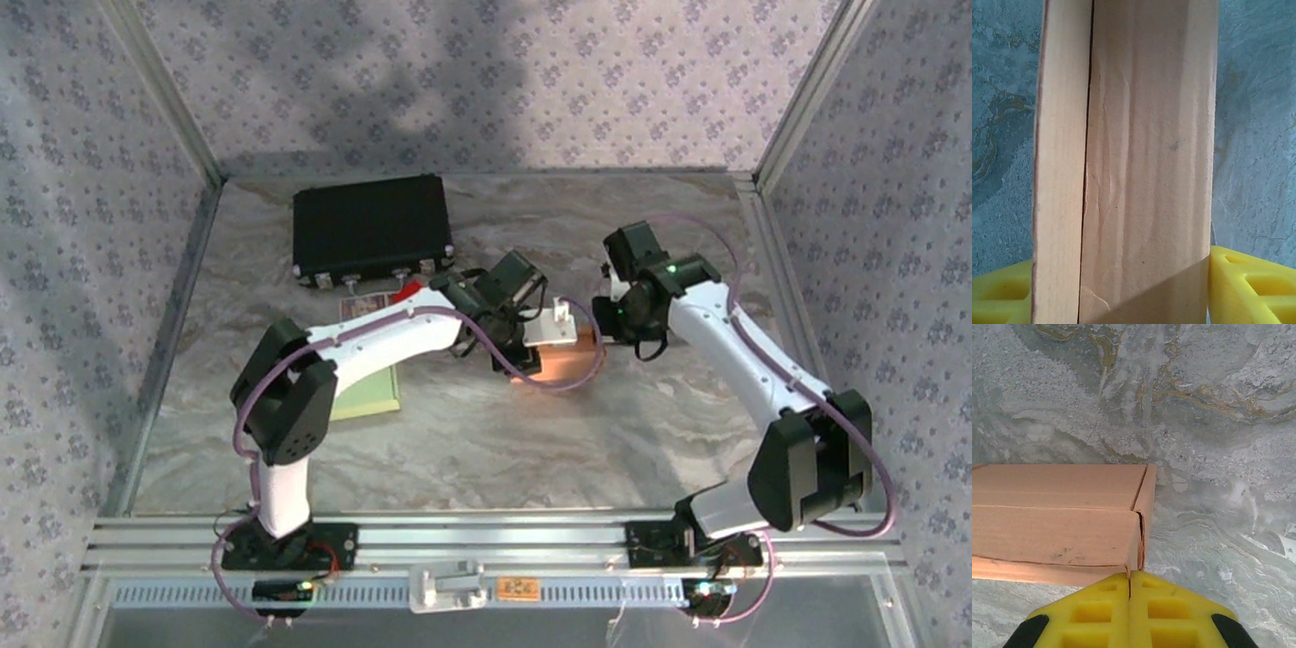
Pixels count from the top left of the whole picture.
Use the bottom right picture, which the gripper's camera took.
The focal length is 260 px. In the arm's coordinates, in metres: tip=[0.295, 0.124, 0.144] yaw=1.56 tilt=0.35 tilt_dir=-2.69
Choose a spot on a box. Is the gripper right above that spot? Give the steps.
Box: at (1031, 520)
Spot straight below the gripper: (1153, 508)
Error right in the image ≈ -0.045 m
Error up in the image ≈ 0.019 m (as if seen from straight overhead; perspective puts the point's pixel below the landing spot)
Image right, in the arm's axes = (cos(yaw), sin(yaw)) = (cos(1.56), sin(1.56)) = (0.011, 1.000)
Image up, in the arm's axes = (-sin(yaw), cos(yaw)) = (-1.000, 0.011)
Move = error right · image right + error up · image up = -0.045 · (0.011, 1.000) + 0.019 · (-1.000, 0.011) = (-0.019, -0.045) m
Target = tip + move = (0.295, 0.124) + (-0.019, -0.045) = (0.276, 0.079) m
Length of the move = √((-0.019)² + (-0.045)²) = 0.049 m
Lined up (within 0.02 m)? 0.049 ≥ 0.02, so no
